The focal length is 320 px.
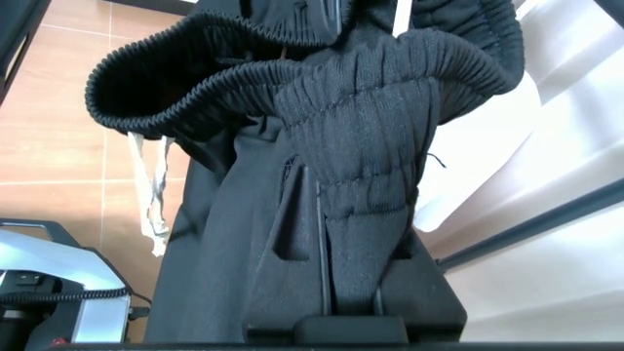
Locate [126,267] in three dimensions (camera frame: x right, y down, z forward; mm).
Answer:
(-592, 298, 1002)

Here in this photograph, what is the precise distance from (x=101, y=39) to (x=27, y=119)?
52.1cm

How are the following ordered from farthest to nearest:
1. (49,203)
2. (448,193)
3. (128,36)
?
(128,36), (49,203), (448,193)

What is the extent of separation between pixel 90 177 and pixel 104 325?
0.57 meters

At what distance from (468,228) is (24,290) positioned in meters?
1.02

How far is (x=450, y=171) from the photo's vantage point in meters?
0.62

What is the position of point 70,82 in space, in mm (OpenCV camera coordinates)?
(-942, -368, 1218)

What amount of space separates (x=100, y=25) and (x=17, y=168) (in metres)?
0.80

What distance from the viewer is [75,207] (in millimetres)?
1015

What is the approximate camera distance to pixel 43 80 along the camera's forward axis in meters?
1.17

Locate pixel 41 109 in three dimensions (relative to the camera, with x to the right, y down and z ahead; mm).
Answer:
(-970, -239, 1117)

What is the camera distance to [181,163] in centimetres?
124.2

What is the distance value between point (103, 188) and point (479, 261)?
117.4 centimetres

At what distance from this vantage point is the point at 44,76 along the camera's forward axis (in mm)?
1183

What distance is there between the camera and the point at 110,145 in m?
1.17

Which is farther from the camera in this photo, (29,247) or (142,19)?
(142,19)

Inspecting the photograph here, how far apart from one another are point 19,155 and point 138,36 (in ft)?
2.52

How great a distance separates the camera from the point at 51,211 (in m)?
0.98

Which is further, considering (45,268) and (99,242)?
(99,242)

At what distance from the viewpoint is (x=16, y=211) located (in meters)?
0.94

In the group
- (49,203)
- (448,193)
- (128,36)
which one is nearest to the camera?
(448,193)

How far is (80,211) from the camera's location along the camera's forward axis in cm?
101.8
